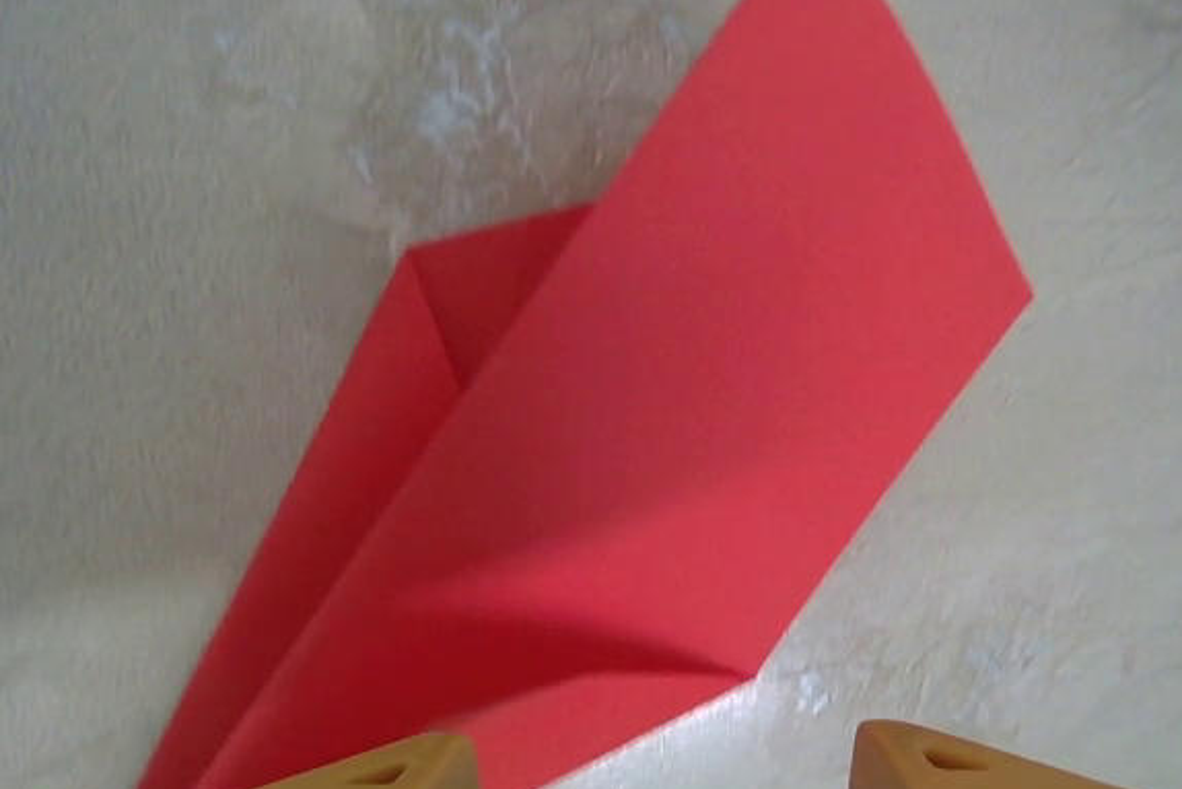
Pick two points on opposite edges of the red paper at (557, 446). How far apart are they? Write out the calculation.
Real size ~ 10.0 cm
Endpoints: (375, 313), (792, 618)
Size in pixels = sqrt((792 - 375)**2 + (618 - 313)**2) = 517 px
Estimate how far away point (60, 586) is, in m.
0.118
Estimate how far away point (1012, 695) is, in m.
0.211
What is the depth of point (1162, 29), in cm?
20.9
